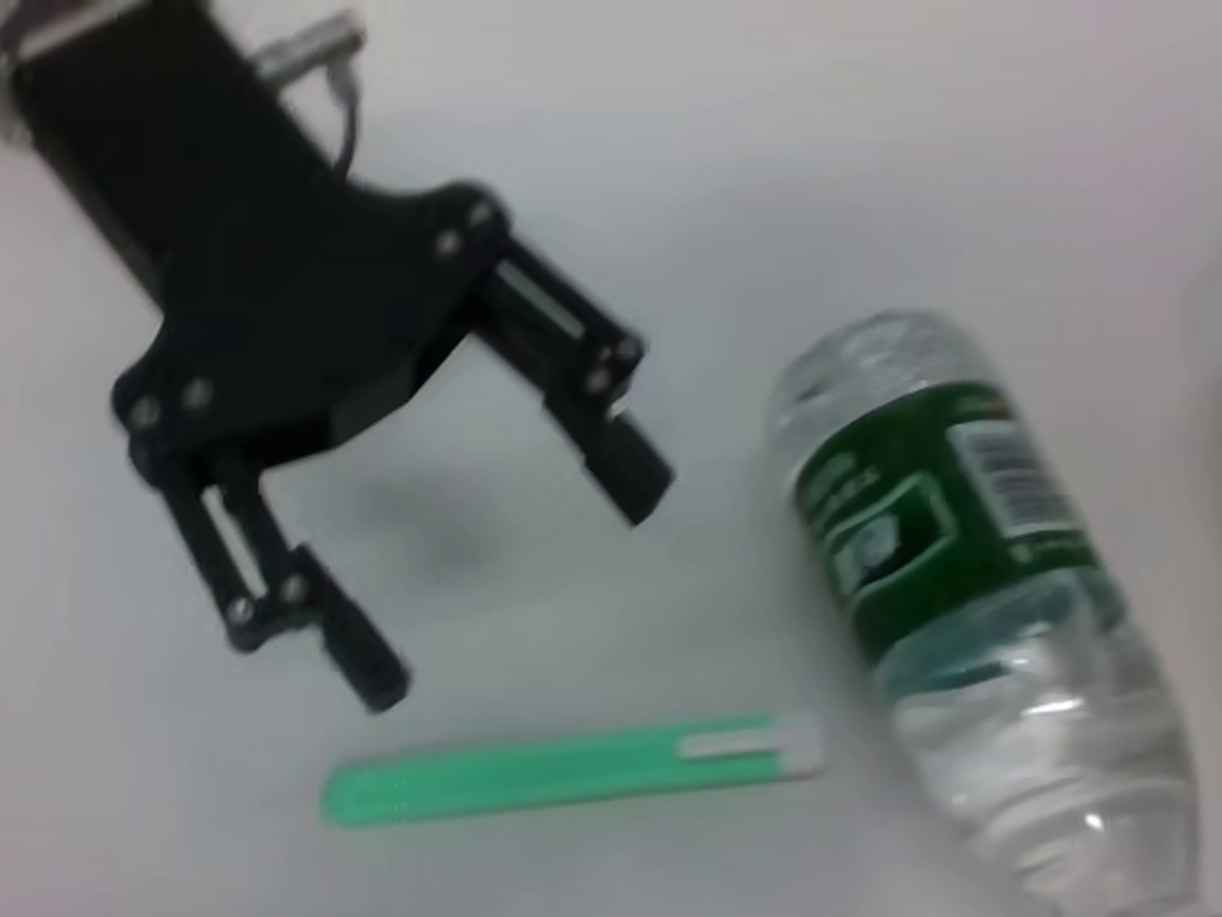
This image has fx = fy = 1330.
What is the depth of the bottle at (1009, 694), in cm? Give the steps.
True size ≈ 5.7 cm
Endpoints: (904, 750), (1137, 628)
Size in the image = sqrt((1137 - 904)^2 + (750 - 628)^2) = 263 px
Distance = focal length * true size / size in the image = 1330 * 5.7 / 263 = 28.8 cm
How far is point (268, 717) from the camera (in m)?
0.363
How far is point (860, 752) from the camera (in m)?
0.343
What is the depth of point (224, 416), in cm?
24.1
